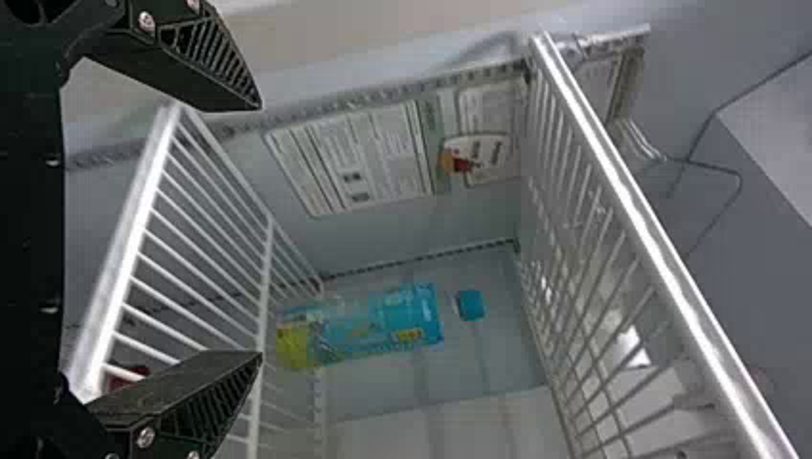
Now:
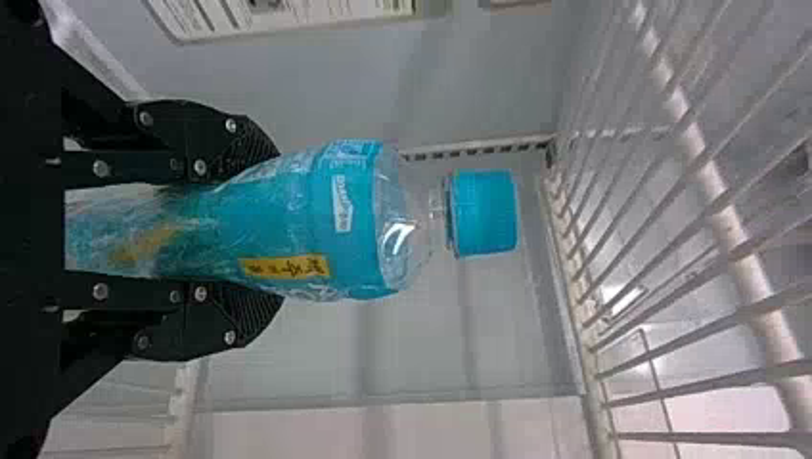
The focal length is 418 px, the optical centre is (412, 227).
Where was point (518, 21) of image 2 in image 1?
[484, 191]
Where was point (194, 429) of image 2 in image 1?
[328, 432]
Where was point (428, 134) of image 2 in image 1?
[442, 242]
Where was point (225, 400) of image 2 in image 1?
[340, 416]
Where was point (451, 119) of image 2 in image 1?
[455, 234]
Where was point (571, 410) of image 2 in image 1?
[544, 393]
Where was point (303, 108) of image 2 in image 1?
[373, 238]
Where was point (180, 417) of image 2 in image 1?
[322, 424]
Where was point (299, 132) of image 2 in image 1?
[369, 250]
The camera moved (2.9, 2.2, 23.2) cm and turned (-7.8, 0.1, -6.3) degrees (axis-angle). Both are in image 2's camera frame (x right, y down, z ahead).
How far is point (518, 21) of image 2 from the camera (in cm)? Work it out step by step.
Same point in image 1: (484, 191)
Lens distortion: small
Corrected for the turn = (484, 191) rotated by (7.8, -0.1, 6.3) degrees = (491, 141)
Parallax in y = 141 - 21 = 120 px
Pixels from centre = 141 - 227 = -86 px
Depth = (focal length * move down - pixels from centre * move ahead) / parallax = (418 * 2.2 - (-86) * 23.2) / 120 = (919.6 - (-1995.2)) / 120 = 2914.8 / 120 = 24.3 cm
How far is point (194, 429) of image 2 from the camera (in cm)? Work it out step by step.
Same point in image 1: (328, 432)
Lens distortion: small
Corrected for the turn = (328, 432) rotated by (7.8, -0.1, 6.3) degrees = (314, 356)
Parallax in x = 314 - 194 = 120 px
Pixels from centre = 314 - 412 = -98 px
Depth = (focal length * move right - pixels from centre * move ahead) / parallax = (418 * 2.9 - (-98) * 23.2) / 120 = (1212.2 - (-2273.6)) / 120 = 3485.8 / 120 = 29.0 cm
